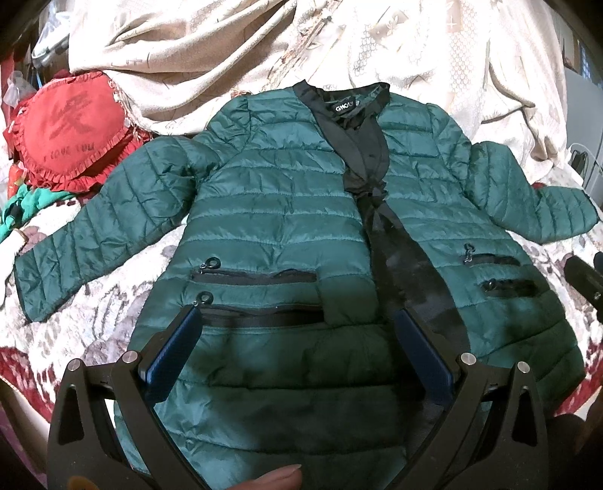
Input: Can you measure point (268, 133) to the dark green quilted jacket @ (271, 211)?
Options: 0.16 m | 0.27 m | 0.10 m
Output: 0.16 m
Input: Tell me the depth offset from the dark green quilted jacket @ (271, 211) to point (277, 181).
Options: 0.04 m | 0.06 m
Output: 0.04 m
Input: How far does point (332, 194) lie from the point of view of this shot?
Options: 0.14 m | 0.61 m | 0.30 m
Output: 0.30 m
